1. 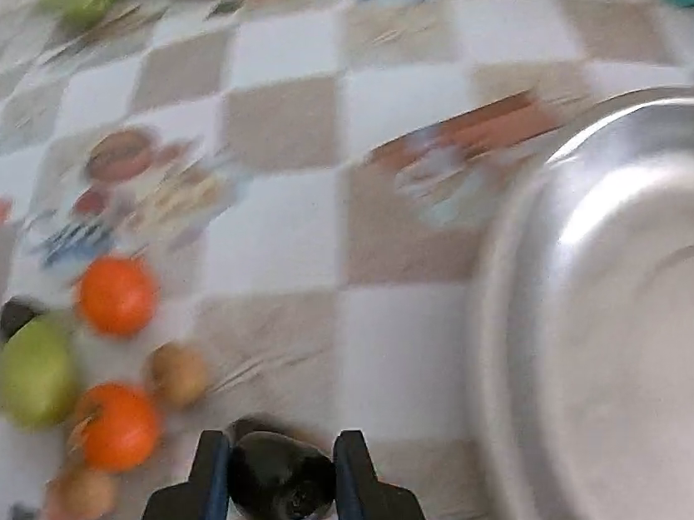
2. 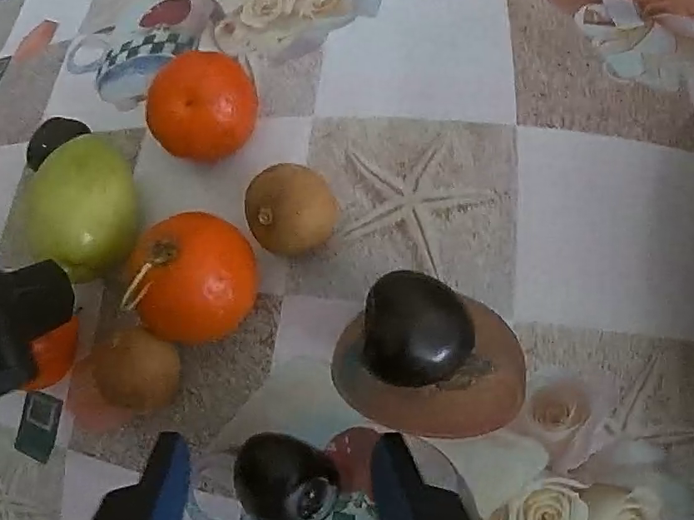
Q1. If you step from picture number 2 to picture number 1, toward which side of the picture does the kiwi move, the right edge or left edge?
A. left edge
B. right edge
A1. A

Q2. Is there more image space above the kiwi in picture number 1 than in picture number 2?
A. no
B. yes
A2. B

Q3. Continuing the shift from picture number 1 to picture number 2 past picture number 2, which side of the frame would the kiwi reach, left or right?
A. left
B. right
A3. B

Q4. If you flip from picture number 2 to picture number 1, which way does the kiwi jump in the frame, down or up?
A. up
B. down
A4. B

